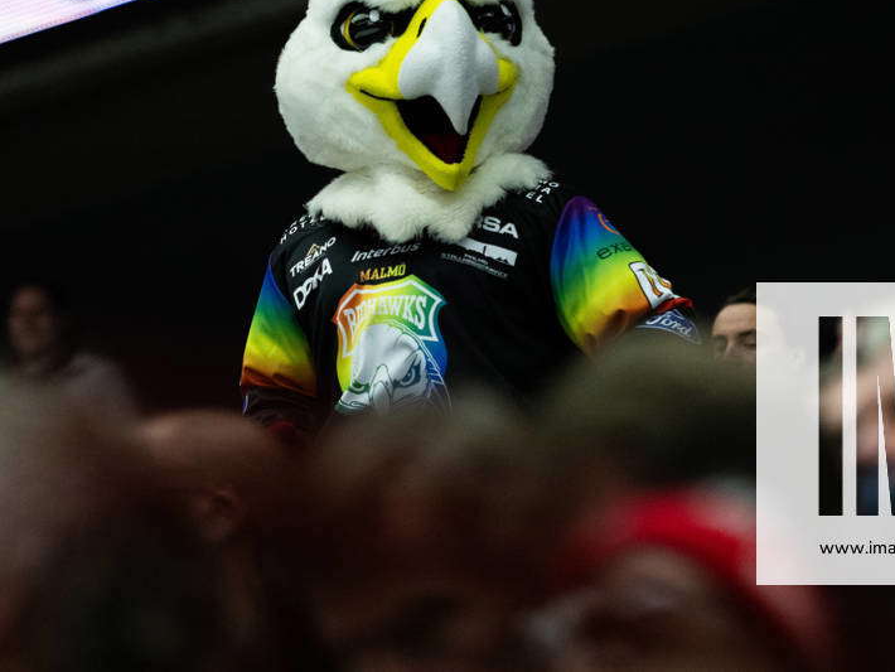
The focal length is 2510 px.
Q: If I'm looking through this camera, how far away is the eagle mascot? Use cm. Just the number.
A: 437
